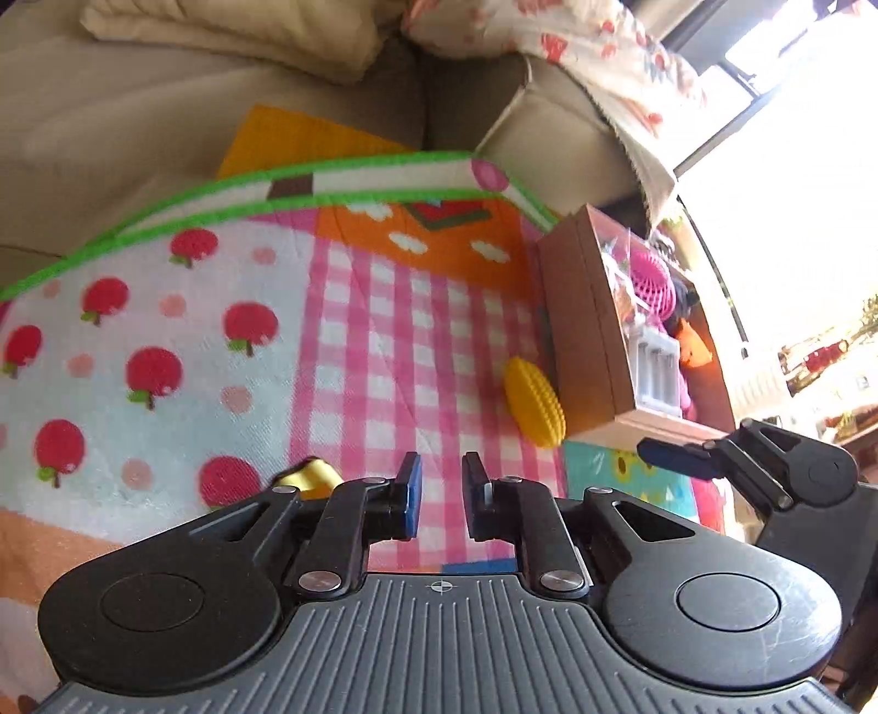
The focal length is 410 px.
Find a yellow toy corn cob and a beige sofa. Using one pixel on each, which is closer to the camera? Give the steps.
Yellow toy corn cob: at (535, 400), depth: about 26.0 cm
Beige sofa: at (164, 109), depth: about 31.7 cm
Comparison: 26.0 < 31.7
Closer: yellow toy corn cob
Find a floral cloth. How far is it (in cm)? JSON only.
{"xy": [604, 56], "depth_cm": 34.0}
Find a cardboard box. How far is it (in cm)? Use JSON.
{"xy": [575, 335], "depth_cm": 30.9}
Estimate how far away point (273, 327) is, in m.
0.213
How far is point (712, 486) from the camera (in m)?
0.381
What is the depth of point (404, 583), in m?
0.061
